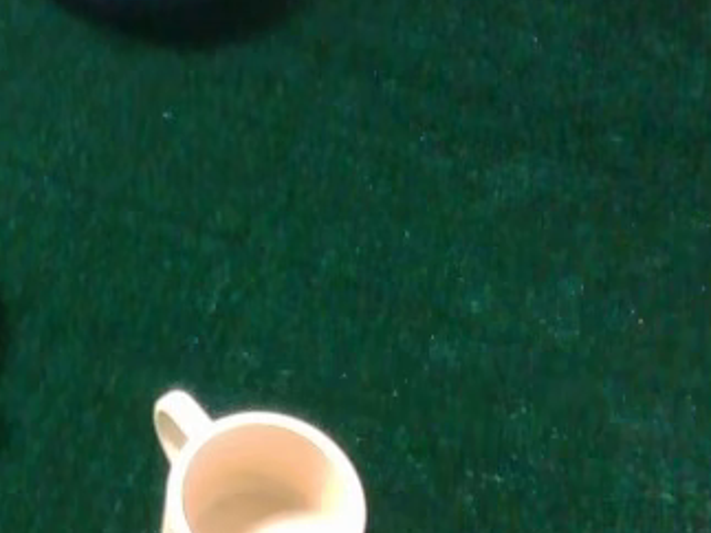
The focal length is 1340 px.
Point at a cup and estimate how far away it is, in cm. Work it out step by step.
Position in the image: (265, 501)
Edges: (164, 520), (364, 510)
Span in the image = √((364 − 164)² + (520 − 510)²) = 200 px
Real span ≈ 5.6 cm
Distance from the camera = focal length × real span / span in the image = 1340 × 5.6 / 200 = 37.5 cm
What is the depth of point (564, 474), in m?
0.43
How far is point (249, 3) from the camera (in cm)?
56.9
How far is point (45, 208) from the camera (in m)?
0.49
